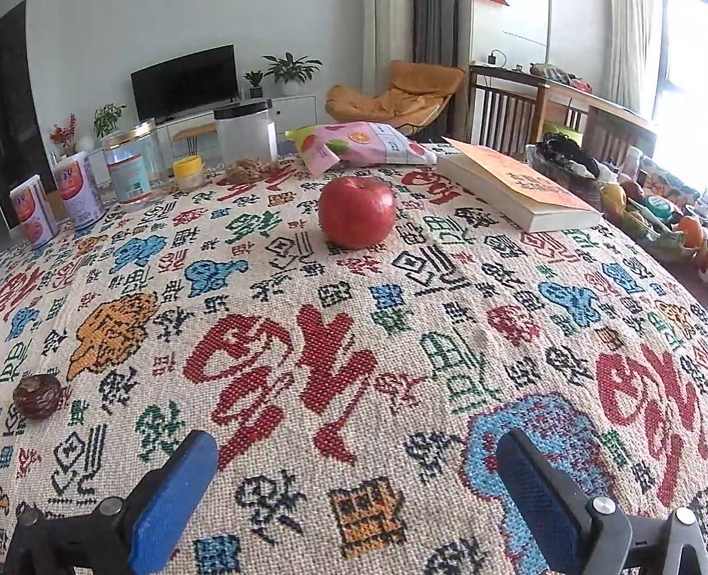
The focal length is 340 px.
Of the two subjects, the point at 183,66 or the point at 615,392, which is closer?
the point at 615,392

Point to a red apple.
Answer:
(357, 212)

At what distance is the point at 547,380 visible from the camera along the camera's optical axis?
0.185m

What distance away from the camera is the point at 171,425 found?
0.166m

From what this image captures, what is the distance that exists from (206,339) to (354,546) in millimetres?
166

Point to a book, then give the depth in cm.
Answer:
[514,191], 35.3 cm

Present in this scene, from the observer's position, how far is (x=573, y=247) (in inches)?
12.45

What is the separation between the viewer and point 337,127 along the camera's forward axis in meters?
0.479

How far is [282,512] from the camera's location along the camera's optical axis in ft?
0.426

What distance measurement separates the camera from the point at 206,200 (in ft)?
1.379

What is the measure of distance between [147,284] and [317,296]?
6.65 inches

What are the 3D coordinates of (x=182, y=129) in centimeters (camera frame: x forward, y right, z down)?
(226.5, -134.7, -131.0)

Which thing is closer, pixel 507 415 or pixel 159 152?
pixel 507 415

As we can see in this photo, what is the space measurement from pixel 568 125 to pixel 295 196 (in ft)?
9.119

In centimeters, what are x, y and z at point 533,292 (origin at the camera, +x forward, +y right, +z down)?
(25.3, 14.8, 0.0)

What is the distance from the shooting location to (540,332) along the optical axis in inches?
8.63

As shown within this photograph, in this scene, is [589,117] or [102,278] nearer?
[102,278]

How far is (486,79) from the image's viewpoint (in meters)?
1.839

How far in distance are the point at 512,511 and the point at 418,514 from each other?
4.8 centimetres

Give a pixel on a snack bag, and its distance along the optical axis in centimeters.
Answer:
(350, 141), 44.9 centimeters
